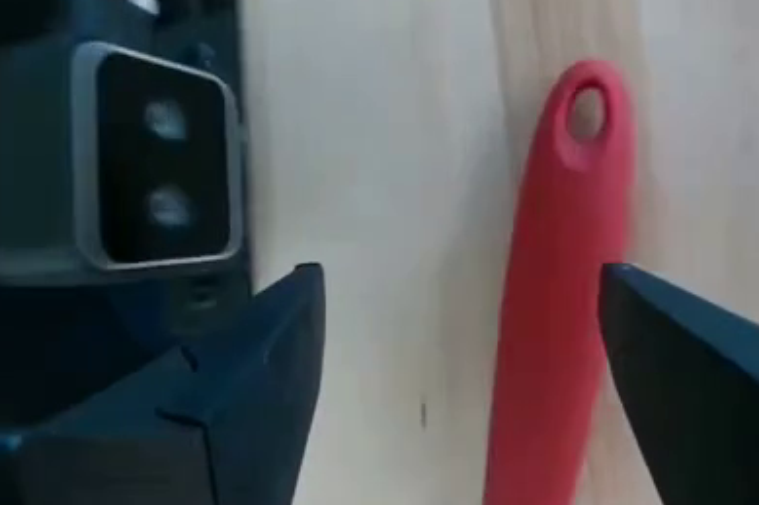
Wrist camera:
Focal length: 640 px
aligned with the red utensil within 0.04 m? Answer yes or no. Yes.
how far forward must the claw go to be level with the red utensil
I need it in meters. Roughly 0.025 m.
